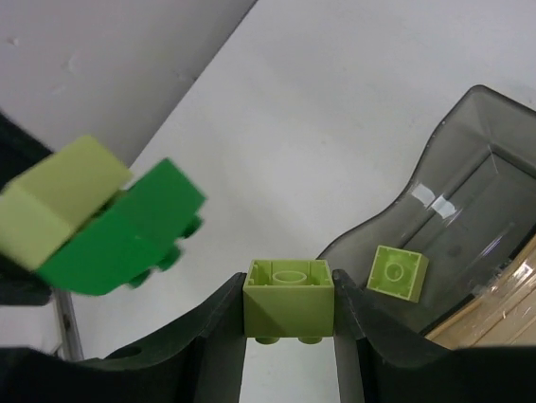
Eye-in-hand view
Suppose the tiny green lego near column 399, row 270 is rotated so it points at the pale yellow lego near column 47, row 203. Does it then point right or left in the camera's view? Left.
Which vertical line of a 3x3 composition grid lies closer to the tiny green lego near column 399, row 270: right or left? Right.
Switching sharp focus from the pale yellow lego near column 47, row 203 to the tiny green lego near column 399, row 270, should the focus distance move farther or nearer? Farther.
